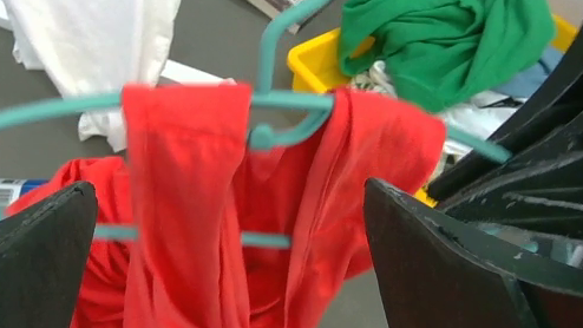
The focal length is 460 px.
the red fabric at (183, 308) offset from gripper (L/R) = 1.0 inches left.
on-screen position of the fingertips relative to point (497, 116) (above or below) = Below.
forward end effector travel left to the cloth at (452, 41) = 12.4 inches.
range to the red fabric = 10.6 inches.
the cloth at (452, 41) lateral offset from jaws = 9.6 inches right.
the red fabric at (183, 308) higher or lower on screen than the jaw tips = Lower.
